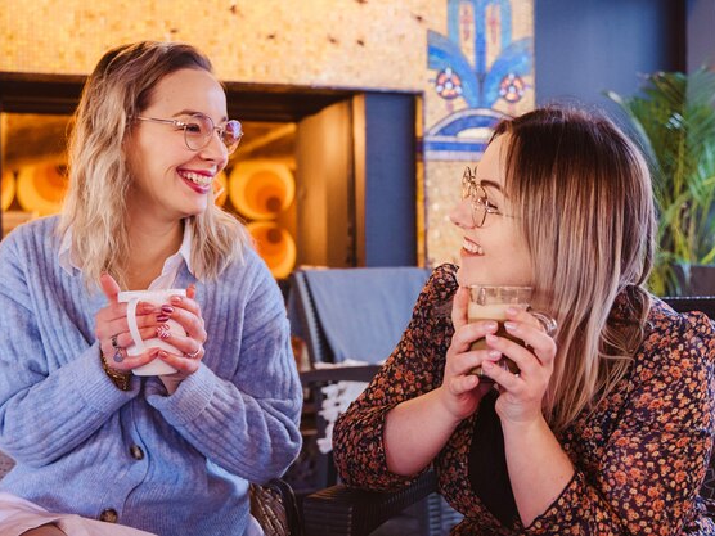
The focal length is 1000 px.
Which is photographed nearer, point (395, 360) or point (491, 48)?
point (395, 360)

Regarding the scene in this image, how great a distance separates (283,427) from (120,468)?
0.31m

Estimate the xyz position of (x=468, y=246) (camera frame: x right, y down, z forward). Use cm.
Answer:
(18, -4, 162)

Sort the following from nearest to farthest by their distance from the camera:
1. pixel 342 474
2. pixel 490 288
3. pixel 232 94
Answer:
pixel 490 288 < pixel 342 474 < pixel 232 94

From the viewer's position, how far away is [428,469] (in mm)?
1899

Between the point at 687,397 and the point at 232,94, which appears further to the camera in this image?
the point at 232,94

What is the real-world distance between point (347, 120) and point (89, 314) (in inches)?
190

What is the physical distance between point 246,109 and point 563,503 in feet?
17.4

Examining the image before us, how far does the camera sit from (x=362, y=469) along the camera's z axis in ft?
5.62

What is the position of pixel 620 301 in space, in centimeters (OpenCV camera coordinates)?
(44, 6, 169)

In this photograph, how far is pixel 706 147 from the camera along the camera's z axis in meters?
6.59

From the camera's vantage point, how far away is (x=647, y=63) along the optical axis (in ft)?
24.4

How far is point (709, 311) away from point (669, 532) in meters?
0.73

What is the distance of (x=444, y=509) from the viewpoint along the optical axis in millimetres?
2853

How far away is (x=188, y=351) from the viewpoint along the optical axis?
5.37 feet

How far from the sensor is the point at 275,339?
77.5 inches

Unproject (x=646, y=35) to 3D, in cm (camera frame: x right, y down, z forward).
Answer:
(214, -173, 743)

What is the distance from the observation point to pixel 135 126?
6.29ft

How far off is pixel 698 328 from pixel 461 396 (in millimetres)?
392

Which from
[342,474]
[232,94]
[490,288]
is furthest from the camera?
[232,94]

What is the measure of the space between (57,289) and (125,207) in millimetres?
205

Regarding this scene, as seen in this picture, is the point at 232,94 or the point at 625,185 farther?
the point at 232,94

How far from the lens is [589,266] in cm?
159
